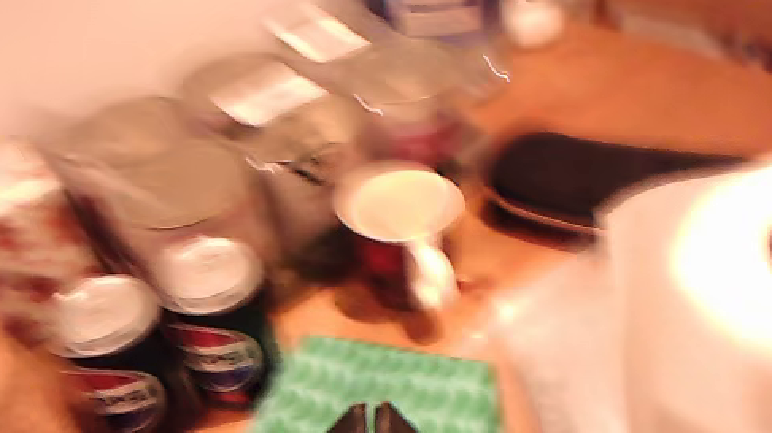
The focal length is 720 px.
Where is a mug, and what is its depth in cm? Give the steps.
Location: (401, 206)
Endpoints: (400, 162), (400, 308)
Size in the image = 308 - 162 = 146 px
Actual size ≈ 11.4 cm
Distance = focal length × actual size / size in the image = 720 × 11.4 / 146 = 56.2 cm
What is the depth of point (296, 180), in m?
0.52
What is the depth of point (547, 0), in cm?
79.3
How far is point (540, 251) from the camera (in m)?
0.57
